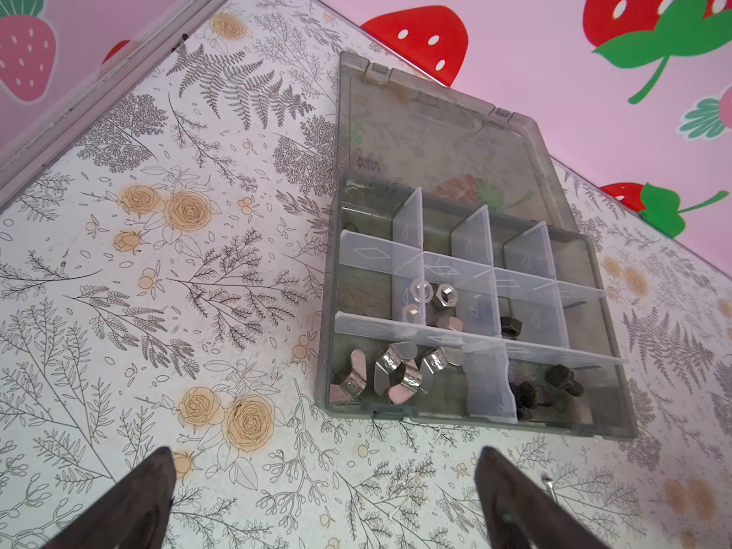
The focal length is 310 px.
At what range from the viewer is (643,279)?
466 mm

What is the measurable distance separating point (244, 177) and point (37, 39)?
0.19 metres

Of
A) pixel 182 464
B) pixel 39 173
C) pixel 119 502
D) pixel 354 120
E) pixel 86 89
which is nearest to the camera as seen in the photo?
pixel 119 502

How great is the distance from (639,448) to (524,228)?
25.1 centimetres

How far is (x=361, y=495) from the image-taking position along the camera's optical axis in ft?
0.79

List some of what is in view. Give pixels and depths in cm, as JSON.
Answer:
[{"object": "box", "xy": [323, 361], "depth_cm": 23.1}, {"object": "metal rail", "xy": [58, 139], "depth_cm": 24.5}]

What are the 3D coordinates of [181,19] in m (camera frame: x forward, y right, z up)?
(0.338, -0.211, 0.273)

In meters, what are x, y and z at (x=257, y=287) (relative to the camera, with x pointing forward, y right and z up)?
(0.266, -0.098, -0.012)

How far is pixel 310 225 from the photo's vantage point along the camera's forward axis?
307 millimetres

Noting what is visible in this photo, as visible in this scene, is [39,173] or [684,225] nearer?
[39,173]

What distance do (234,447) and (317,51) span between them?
429mm

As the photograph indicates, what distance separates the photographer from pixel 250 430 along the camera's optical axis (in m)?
0.23

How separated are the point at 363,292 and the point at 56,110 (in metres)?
0.32

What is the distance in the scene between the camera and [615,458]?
34.4 cm

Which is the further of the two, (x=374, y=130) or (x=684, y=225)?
(x=684, y=225)

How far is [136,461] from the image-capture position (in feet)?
0.63

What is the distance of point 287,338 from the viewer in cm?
26.0

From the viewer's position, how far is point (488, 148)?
445 millimetres
